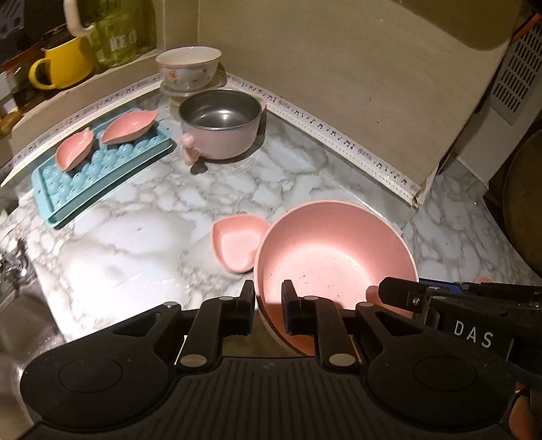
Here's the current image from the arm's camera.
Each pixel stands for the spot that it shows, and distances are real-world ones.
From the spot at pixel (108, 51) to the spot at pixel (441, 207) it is 66.1cm.
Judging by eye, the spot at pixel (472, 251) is 35.3cm from the camera.
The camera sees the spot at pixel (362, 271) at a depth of 19.0cm.
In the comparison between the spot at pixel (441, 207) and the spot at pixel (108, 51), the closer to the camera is the spot at pixel (108, 51).
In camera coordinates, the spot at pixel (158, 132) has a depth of 36.6cm.
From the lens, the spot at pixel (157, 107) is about 43.4cm away.
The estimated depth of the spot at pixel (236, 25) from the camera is 32.4cm.
